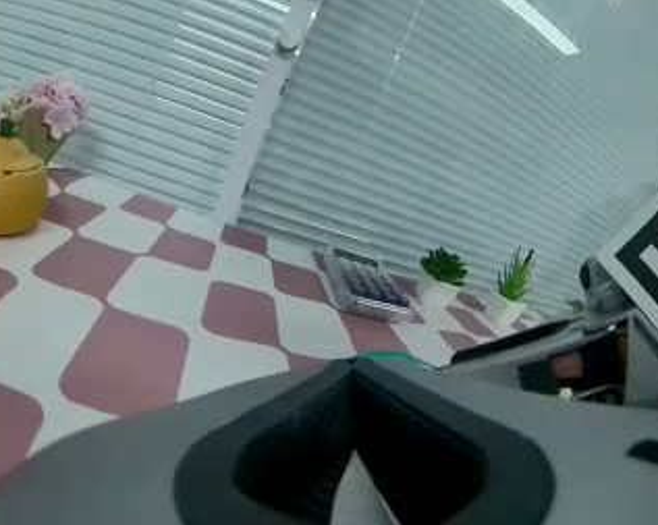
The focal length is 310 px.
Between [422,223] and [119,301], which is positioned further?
[422,223]

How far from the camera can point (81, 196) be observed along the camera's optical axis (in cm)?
32.0

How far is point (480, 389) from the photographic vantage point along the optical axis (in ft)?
0.27

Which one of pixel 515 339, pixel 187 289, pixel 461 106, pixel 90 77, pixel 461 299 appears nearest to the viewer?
pixel 515 339

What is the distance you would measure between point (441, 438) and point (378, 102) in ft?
1.56

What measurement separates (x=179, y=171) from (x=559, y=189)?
29.52 inches

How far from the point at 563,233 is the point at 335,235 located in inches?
21.73

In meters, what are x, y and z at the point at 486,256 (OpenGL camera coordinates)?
(0.324, 0.005, -0.608)

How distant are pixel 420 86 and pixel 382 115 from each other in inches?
3.26

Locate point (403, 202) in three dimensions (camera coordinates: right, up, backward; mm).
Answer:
(129, 102, -525)

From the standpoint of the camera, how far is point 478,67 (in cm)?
44.3

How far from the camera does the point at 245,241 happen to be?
420 millimetres

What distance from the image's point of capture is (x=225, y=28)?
356 millimetres

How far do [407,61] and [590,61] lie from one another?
0.47 meters

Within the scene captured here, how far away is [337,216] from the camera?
515mm

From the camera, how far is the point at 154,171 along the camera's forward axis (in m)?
0.42

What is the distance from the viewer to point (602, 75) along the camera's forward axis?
0.49m

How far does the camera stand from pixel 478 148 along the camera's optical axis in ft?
1.67

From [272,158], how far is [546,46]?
580mm

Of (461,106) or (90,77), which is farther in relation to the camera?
(461,106)

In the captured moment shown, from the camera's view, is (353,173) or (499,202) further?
(499,202)

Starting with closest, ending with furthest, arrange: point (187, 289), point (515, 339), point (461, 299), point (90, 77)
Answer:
point (515, 339)
point (187, 289)
point (90, 77)
point (461, 299)

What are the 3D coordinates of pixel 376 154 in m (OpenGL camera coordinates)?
(0.077, 0.173, -0.481)
